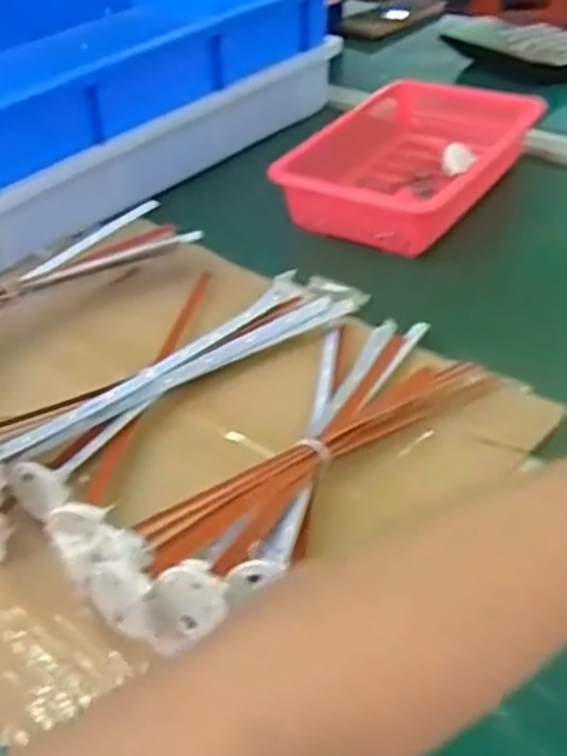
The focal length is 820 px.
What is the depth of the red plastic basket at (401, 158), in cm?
78.1
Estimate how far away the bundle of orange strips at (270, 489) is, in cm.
48.5
